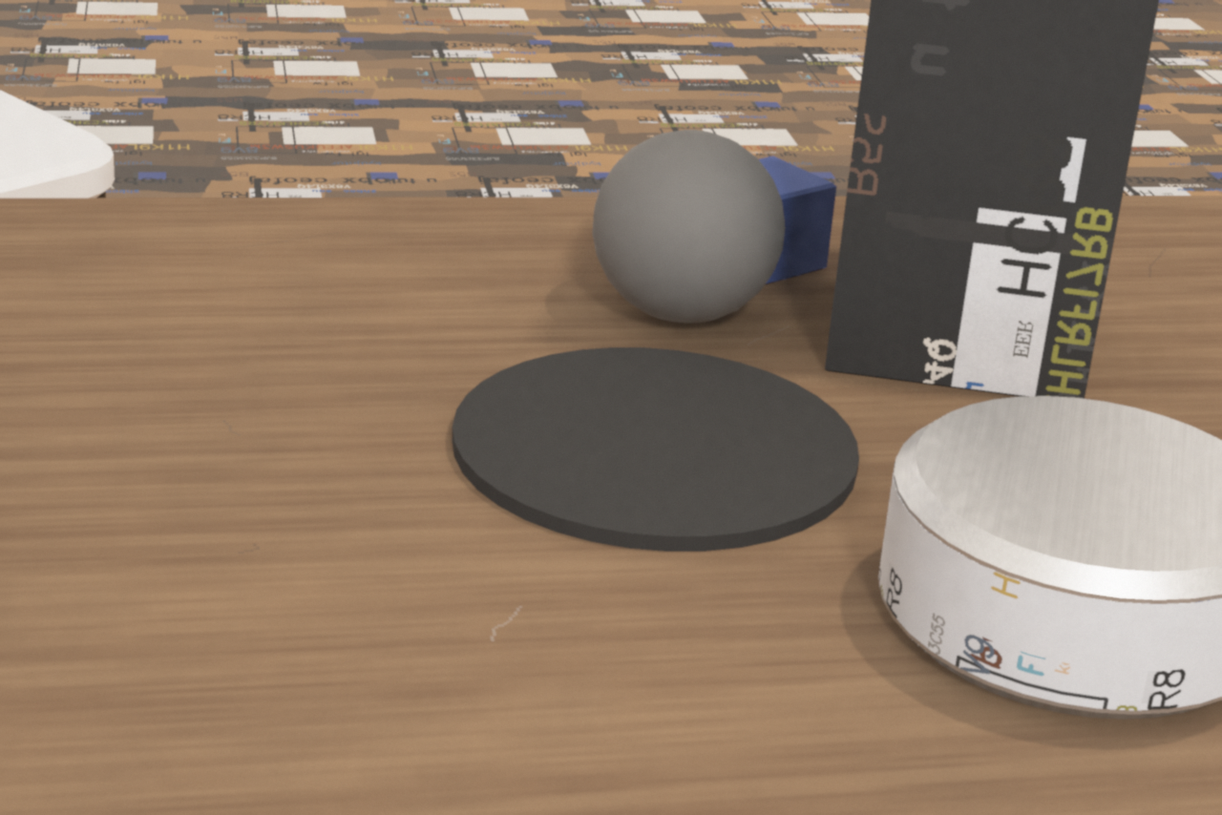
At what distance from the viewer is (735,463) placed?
1.666 ft

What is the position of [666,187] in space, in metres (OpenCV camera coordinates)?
(0.015, -0.058, 0.558)

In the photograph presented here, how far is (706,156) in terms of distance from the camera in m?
0.563

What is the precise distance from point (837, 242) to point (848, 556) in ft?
0.631

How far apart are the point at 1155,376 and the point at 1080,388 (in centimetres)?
3.4

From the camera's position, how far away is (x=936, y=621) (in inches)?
17.08

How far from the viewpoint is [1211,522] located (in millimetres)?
432

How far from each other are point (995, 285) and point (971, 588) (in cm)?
14.4

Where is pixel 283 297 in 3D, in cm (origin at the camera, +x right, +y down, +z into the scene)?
(-9.1, -3.1, 58.7)

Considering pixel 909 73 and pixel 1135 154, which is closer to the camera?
pixel 909 73

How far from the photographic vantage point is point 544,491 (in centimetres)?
48.9

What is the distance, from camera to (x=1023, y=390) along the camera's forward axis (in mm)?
560

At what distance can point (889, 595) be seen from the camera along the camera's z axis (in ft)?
1.480

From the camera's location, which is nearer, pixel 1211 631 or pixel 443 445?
pixel 1211 631

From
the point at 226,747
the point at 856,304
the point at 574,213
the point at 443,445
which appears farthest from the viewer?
the point at 574,213

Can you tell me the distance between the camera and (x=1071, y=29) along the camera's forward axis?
1.693 ft

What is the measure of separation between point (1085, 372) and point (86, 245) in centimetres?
28.4
